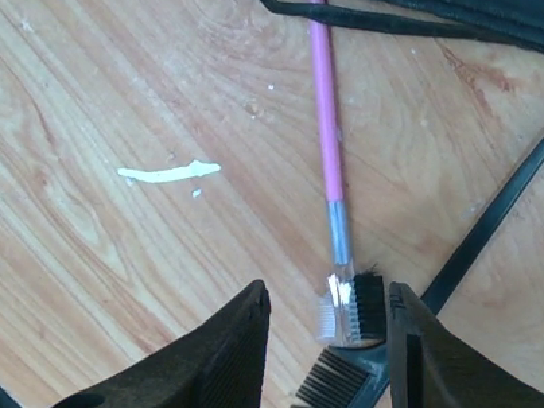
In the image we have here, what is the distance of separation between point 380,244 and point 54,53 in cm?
11.7

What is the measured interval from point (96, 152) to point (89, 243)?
0.03 m

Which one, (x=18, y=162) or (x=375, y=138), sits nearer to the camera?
(x=375, y=138)

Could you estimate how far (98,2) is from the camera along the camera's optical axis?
0.602 ft

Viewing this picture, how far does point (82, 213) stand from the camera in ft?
0.67

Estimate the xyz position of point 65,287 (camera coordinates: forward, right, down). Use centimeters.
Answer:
(21.2, -7.1, 2.9)

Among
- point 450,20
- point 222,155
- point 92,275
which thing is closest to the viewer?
point 450,20

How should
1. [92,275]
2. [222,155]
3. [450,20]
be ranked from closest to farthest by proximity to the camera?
1. [450,20]
2. [222,155]
3. [92,275]

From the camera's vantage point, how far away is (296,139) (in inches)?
7.02

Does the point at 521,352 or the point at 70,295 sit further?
the point at 70,295

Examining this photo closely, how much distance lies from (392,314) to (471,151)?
64 millimetres

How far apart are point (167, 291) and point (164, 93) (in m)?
0.07

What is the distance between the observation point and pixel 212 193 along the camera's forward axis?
190 millimetres

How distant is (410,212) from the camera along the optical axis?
17.5 centimetres

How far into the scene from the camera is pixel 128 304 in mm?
208

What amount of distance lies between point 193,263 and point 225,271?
0.44 inches

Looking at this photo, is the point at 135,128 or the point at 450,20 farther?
the point at 135,128

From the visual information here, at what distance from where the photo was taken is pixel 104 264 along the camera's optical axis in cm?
20.6

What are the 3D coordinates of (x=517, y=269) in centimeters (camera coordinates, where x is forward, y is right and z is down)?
(17.1, 7.6, 2.0)

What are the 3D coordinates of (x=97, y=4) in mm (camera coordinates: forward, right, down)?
(184, -51, -60)

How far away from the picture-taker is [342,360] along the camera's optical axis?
193 mm

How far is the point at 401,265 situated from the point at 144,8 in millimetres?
110

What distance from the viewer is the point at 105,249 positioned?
204 mm
